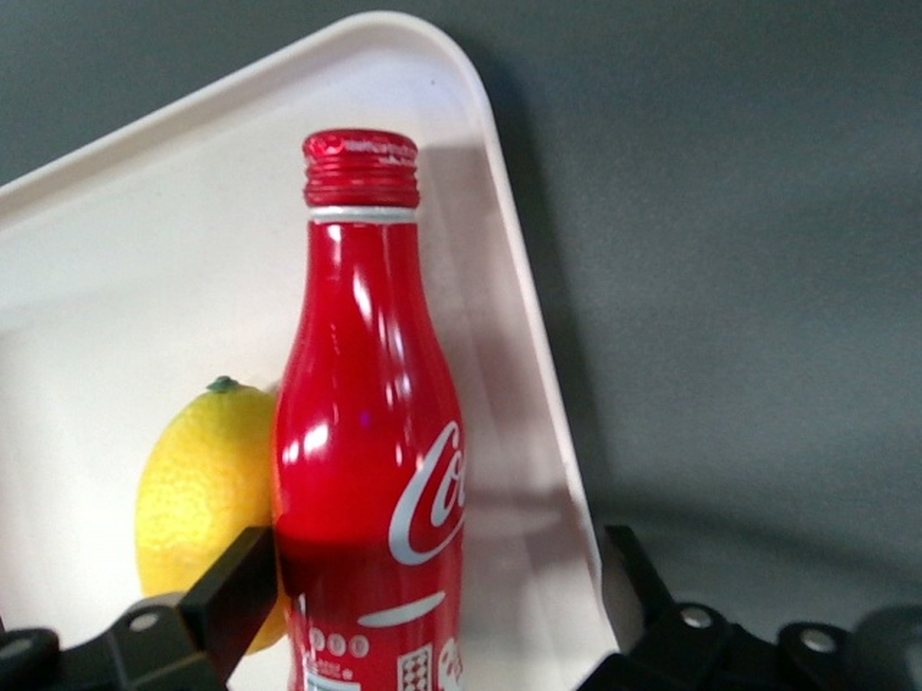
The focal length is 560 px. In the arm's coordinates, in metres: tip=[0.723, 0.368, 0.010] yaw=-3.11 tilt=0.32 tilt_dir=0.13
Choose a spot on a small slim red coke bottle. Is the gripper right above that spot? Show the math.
Small slim red coke bottle: at (368, 474)
Spot straight below the gripper: (432, 536)
Offset right in the image ~ -0.005 m
Offset up in the image ~ 0.028 m
Image right, in the arm's axes = (cos(yaw), sin(yaw)) = (cos(-3.11), sin(-3.11)) = (-1.000, -0.032)
Image up, in the arm's axes = (-sin(yaw), cos(yaw)) = (0.032, -1.000)
Move = offset right * image right + offset up * image up = -0.005 * (-1.000, -0.032) + 0.028 * (0.032, -1.000) = (0.006, -0.028) m
Goal = tip + move = (0.723, 0.368) + (0.006, -0.028) = (0.729, 0.340) m
Length of the move = sqrt(0.006**2 + (-0.028)**2) = 0.029 m
Lined up (within 0.02 m)? 0.029 >= 0.02, so no
